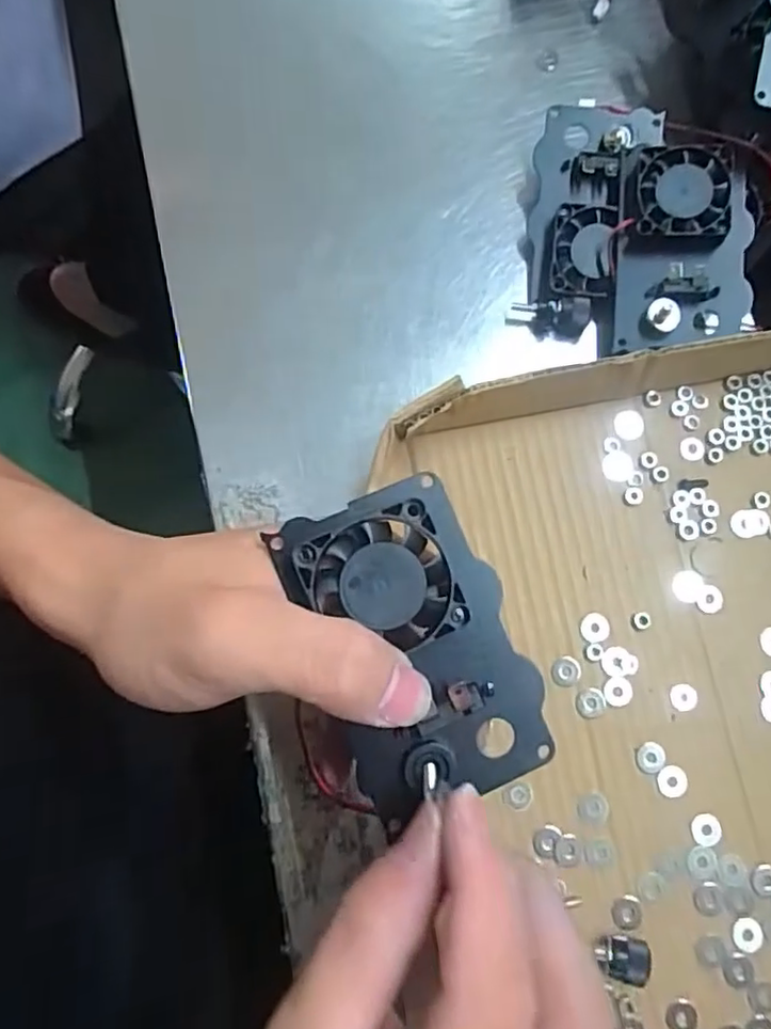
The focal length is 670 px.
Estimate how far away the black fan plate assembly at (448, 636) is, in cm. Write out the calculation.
Edge pixels: (366, 494), (481, 794)
True size: about 9.0 cm
Apparent size = sqrt((481 - 366)^2 + (794 - 494)^2) = 321 px
Distance = focal length * true size / apparent size = 670 * 9.0 / 321 = 18.8 cm
